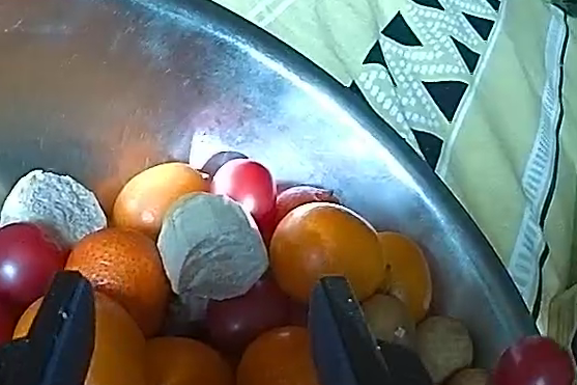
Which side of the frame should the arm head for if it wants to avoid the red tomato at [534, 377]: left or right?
left
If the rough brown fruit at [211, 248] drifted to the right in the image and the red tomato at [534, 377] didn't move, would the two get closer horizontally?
yes
